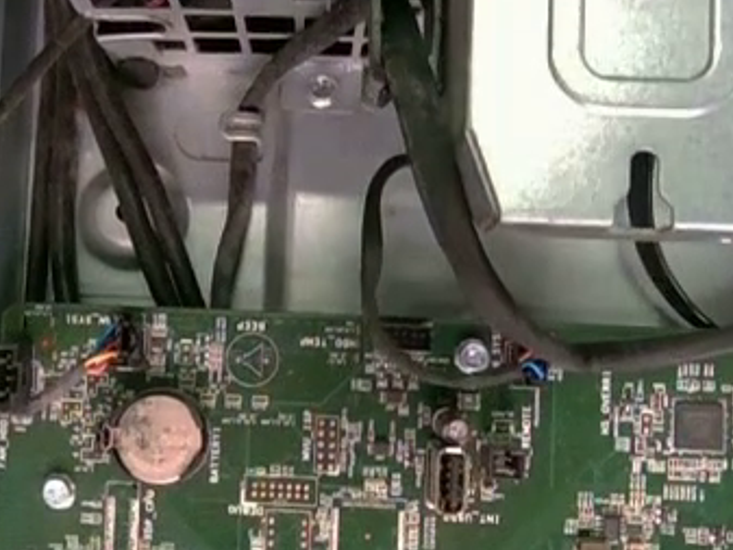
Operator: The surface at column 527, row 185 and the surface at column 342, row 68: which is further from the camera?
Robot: surface at column 342, row 68
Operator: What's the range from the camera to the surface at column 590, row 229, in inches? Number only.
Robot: 4.9
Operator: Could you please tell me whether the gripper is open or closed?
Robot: The gripper can't be seen in this photo, so I can't tell whether it is open or closed.
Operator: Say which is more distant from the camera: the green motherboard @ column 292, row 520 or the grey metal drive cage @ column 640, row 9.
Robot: green motherboard
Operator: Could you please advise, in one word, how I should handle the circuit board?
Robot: Gently
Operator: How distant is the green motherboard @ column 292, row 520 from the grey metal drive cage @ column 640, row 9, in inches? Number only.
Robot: 5.0
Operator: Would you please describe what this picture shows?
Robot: It shows the inside of a computer-like metal case, with a green circuit board holding a round coin battery, several dark cables, and a grey metal housing at the upper right.
